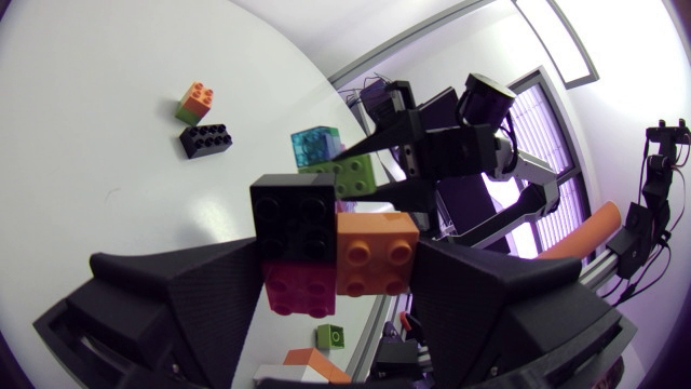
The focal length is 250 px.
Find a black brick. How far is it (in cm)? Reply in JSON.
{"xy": [295, 216], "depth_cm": 9.3}
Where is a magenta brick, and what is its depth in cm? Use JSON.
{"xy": [300, 290], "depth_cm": 9.9}
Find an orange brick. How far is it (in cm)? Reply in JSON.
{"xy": [376, 252], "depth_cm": 9.5}
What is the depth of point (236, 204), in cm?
27.3
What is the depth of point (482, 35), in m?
1.763
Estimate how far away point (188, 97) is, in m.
0.230
